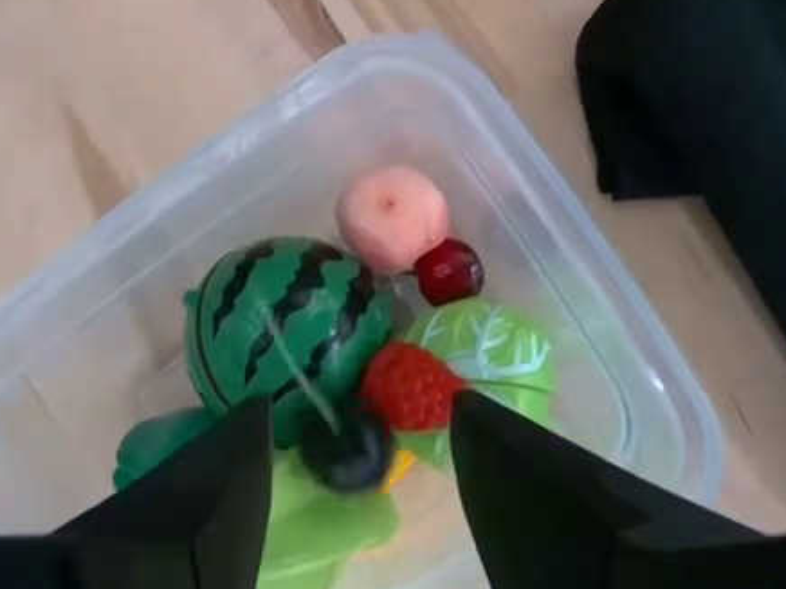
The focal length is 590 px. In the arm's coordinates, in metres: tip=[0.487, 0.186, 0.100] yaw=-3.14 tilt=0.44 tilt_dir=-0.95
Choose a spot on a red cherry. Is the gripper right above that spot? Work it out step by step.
Red cherry: pixel (449, 269)
Going straight down, the gripper lands at: (396, 387)
Gap right in the picture ≈ 0.011 m
Gap up in the picture ≈ 0.032 m
Picture right, in the arm's axes = (cos(yaw), sin(yaw)) = (cos(-3.14), sin(-3.14)) = (-1.000, -0.002)
Picture up, in the arm's axes = (-sin(yaw), cos(yaw)) = (0.002, -1.000)
Move = gap right × picture right + gap up × picture up = 0.011 × (-1.000, -0.002) + 0.032 × (0.002, -1.000) = (-0.011, -0.032) m
New position = tip + move = (0.487, 0.186) + (-0.011, -0.032) = (0.476, 0.154) m
Distance to move = √((-0.011)² + (-0.032)²) = 0.034 m
Lined up (within 0.02 m)? 0.034 ≥ 0.02, so no
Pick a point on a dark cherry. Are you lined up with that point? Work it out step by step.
Dark cherry: pixel (348, 451)
Going straight down, the gripper lands at: (396, 387)
Gap right in the picture ≈ -0.011 m
Gap up in the picture ≈ -0.015 m
Picture right, in the arm's axes = (cos(yaw), sin(yaw)) = (cos(-3.14), sin(-3.14)) = (-1.000, -0.002)
Picture up, in the arm's axes = (-sin(yaw), cos(yaw)) = (0.002, -1.000)
Move = gap right × picture right + gap up × picture up = -0.011 × (-1.000, -0.002) + (-0.015) × (0.002, -1.000) = (0.011, 0.015) m
New position = tip + move = (0.487, 0.186) + (0.011, 0.015) = (0.498, 0.201) m
Distance to move = √(0.011² + 0.015²) = 0.019 m
Lined up (within 0.02 m)? 0.019 < 0.02, so yes
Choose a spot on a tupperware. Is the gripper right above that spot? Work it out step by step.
Tupperware: pixel (17, 411)
Going straight down, the gripper lands at: (396, 387)
Gap right in the picture ≈ -0.153 m
Gap up in the picture ≈ -0.021 m
Picture right, in the arm's axes = (cos(yaw), sin(yaw)) = (cos(-3.14), sin(-3.14)) = (-1.000, -0.002)
Picture up, in the arm's axes = (-sin(yaw), cos(yaw)) = (0.002, -1.000)
Move = gap right × picture right + gap up × picture up = -0.153 × (-1.000, -0.002) + (-0.021) × (0.002, -1.000) = (0.153, 0.021) m
New position = tip + move = (0.487, 0.186) + (0.153, 0.021) = (0.640, 0.207) m
Distance to move = √(0.153² + 0.021²) = 0.154 m
Lined up (within 0.02 m)? 0.154 ≥ 0.02, so no
